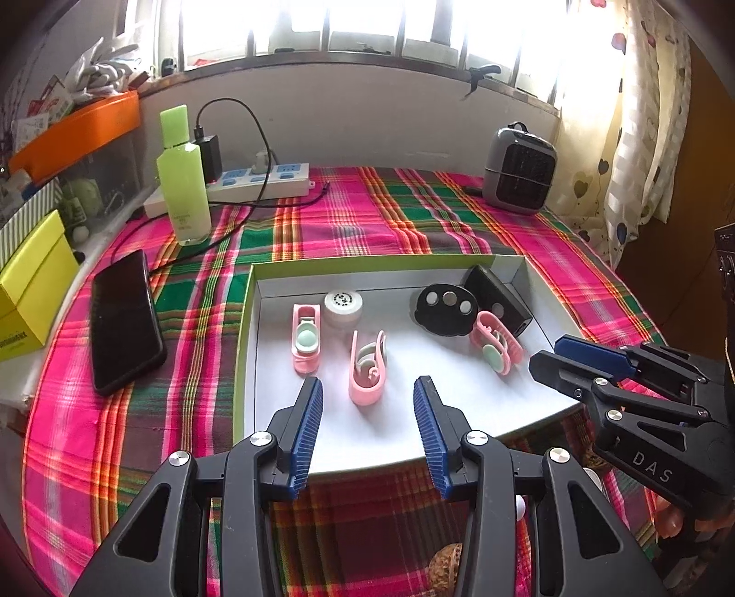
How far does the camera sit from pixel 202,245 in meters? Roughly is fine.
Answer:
~0.27 m
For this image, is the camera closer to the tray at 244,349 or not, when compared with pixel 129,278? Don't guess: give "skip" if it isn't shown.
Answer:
Yes
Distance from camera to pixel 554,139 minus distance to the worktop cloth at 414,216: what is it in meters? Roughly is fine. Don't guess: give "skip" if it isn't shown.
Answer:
~0.17 m
